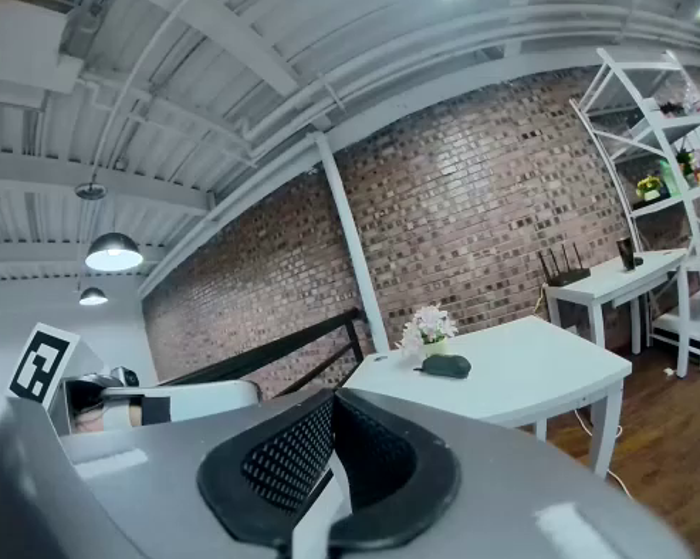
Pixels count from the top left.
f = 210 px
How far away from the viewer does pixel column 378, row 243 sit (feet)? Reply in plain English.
Roughly 5.4 ft.

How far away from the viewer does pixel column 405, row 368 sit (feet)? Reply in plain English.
Roughly 2.5 ft.

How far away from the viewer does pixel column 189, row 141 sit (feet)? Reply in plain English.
Roughly 5.2 ft.

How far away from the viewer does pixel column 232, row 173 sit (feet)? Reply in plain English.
Roughly 7.6 ft.

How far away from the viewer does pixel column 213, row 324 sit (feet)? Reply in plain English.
Roughly 8.3 ft.

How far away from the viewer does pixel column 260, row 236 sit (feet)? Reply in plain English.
Roughly 7.0 ft.

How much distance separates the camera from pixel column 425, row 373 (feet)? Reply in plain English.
Close to 2.2 ft.

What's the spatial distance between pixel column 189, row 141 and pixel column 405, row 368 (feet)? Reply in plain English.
That's roughly 8.5 ft.

